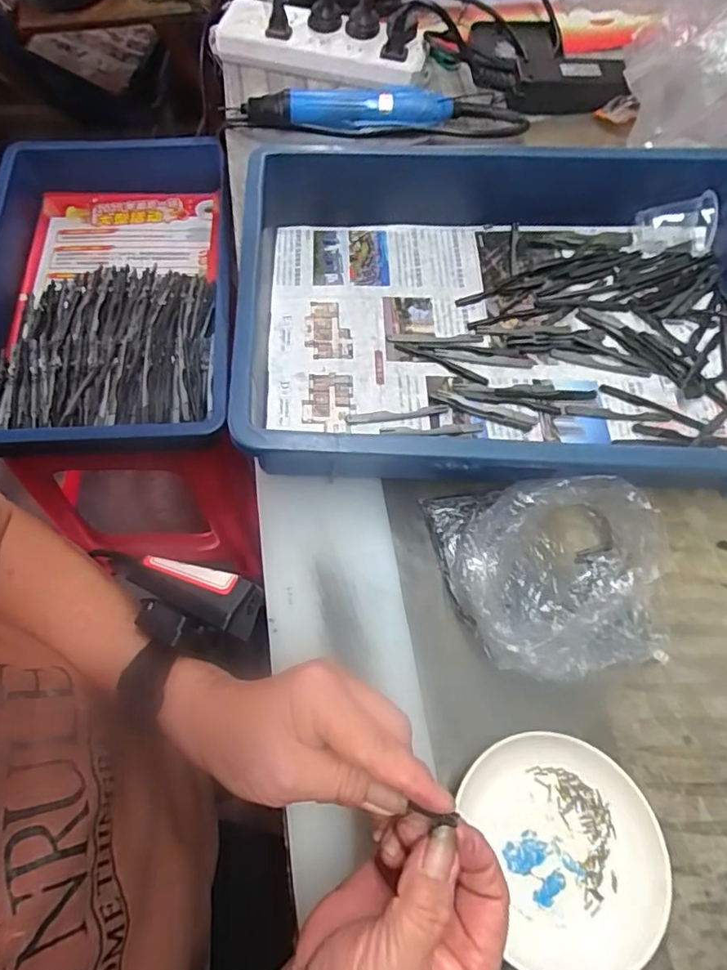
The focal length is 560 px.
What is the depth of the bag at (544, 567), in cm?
37.3
